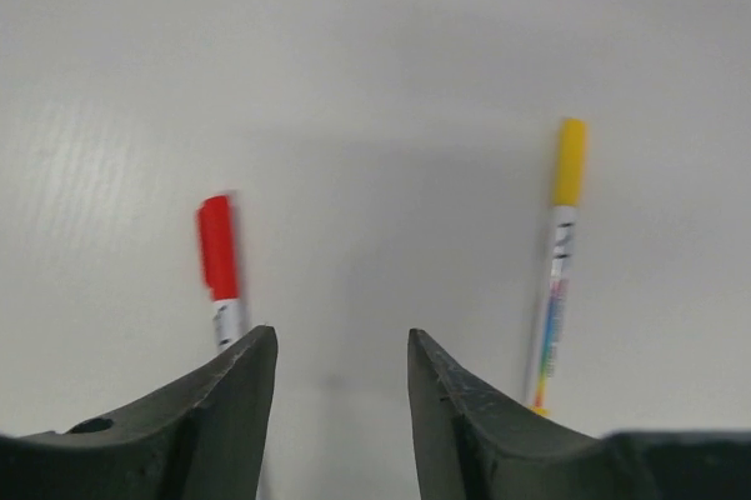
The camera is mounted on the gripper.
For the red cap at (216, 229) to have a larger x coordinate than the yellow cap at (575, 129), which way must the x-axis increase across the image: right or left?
left
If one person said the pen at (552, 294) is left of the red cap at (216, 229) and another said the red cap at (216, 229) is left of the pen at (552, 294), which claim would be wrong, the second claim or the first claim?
the first claim
